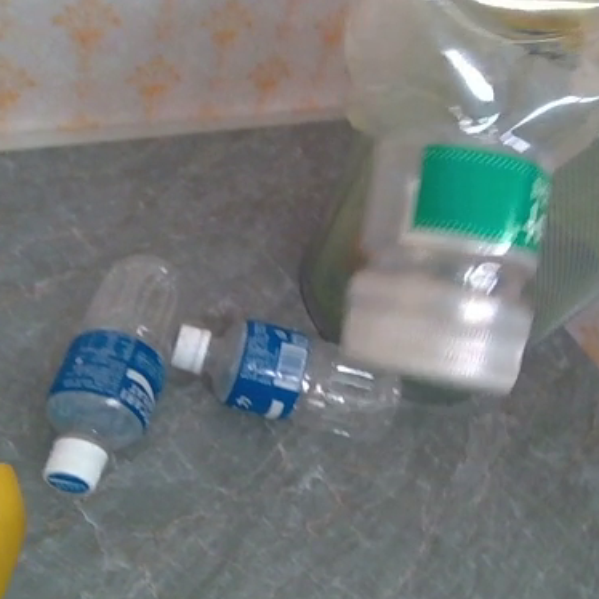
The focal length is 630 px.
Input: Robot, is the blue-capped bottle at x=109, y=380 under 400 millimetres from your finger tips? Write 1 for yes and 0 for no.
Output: 1
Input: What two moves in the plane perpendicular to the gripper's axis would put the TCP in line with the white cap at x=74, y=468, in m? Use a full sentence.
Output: Aligning the claw with the white cap at x=74, y=468 in the gripper's frame takes 0.139 metres left and 0.183 metres down.
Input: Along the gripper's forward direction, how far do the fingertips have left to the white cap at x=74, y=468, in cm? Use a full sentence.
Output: The forward distance from the fingertips along the tool axis to the white cap at x=74, y=468 is 19.2 centimetres.
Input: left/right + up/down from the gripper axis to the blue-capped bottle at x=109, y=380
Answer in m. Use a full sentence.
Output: To center the blue-capped bottle at x=109, y=380 on the tool axis, the gripper moves 0.127 metres left and 0.153 metres down.
